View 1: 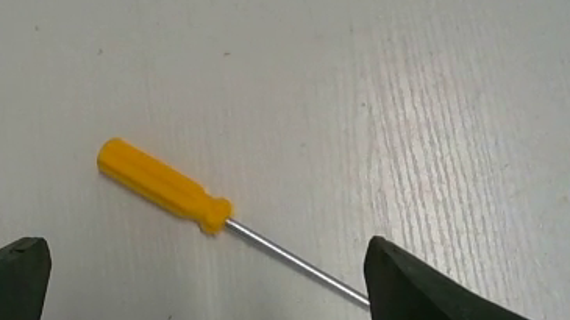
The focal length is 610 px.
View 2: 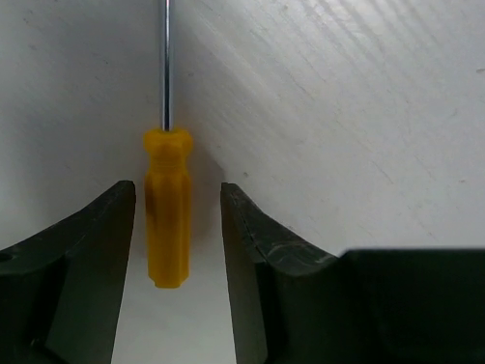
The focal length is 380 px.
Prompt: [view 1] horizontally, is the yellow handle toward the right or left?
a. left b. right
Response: a.

